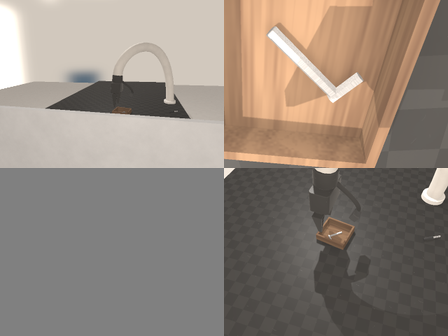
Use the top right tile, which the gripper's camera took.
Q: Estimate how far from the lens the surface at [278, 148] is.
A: Seen from the camera, the surface at [278, 148] lies at a depth of 13.9 centimetres.
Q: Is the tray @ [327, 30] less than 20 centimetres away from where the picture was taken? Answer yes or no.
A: yes
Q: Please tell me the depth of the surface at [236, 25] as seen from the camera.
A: Looking through the camera, the surface at [236, 25] is about 11.9 centimetres away.
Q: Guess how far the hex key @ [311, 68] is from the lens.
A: The camera is separated from the hex key @ [311, 68] by 12.8 centimetres.
